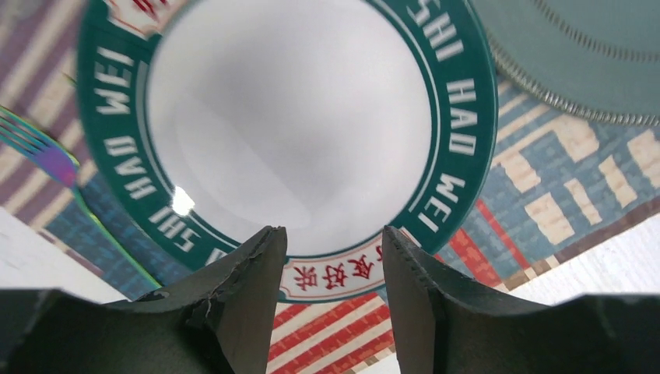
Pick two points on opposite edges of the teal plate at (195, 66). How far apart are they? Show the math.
Physical size ≈ 20.0 cm
Edges: (91, 151), (492, 151)
Size in the image = 492 - 91 = 401 px
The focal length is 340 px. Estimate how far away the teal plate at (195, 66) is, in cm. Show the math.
Distance from the camera = focal length × physical size / size in the image = 340 × 20.0 / 401 = 17.0 cm
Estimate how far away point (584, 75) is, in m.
0.147
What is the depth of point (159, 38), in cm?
15.8
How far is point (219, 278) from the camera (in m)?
0.086
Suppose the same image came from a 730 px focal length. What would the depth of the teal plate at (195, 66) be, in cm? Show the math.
Distance from the camera = focal length × physical size / size in the image = 730 × 20.0 / 401 = 36.4 cm
